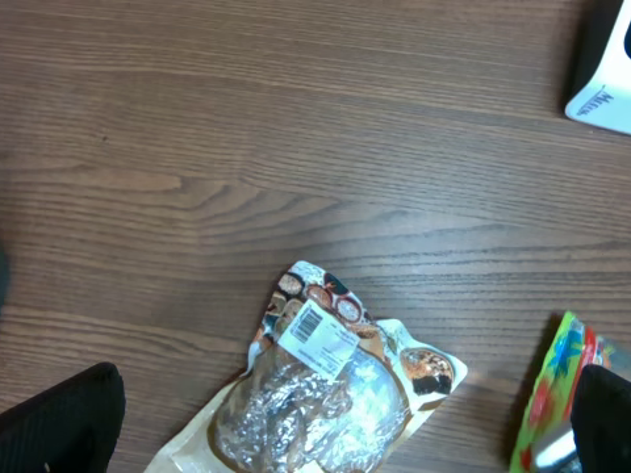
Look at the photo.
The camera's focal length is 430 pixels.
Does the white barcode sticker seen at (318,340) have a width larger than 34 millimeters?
Yes.

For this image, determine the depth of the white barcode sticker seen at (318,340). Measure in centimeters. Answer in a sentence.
The white barcode sticker seen at (318,340) lies at roughly 30.6 centimeters from the camera.

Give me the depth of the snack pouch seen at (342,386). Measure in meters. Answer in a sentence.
Relative to the camera, the snack pouch seen at (342,386) sits at a depth of 0.301 meters.

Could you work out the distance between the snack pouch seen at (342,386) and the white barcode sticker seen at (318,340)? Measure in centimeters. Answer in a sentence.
The real-world distance between the snack pouch seen at (342,386) and the white barcode sticker seen at (318,340) is approximately 3.6 centimeters.

